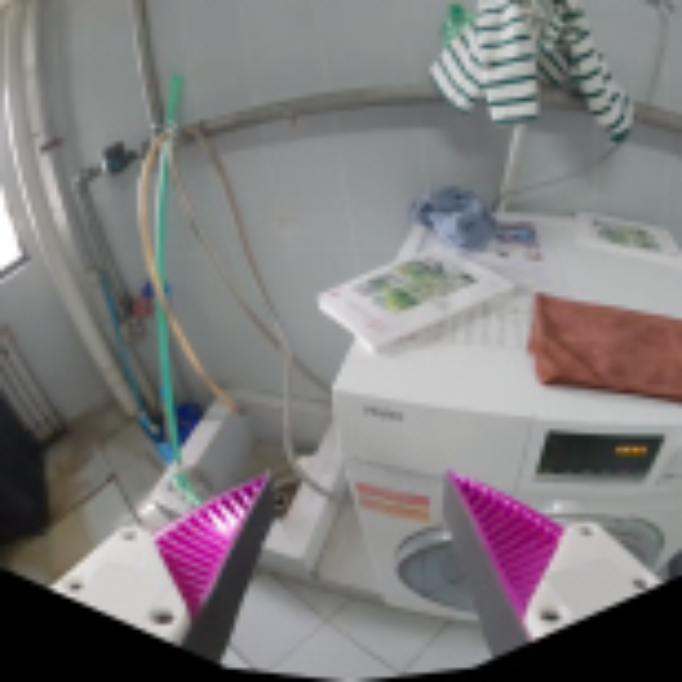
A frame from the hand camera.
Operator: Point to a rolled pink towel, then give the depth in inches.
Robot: No rolled pink towel in view, so I can't say.
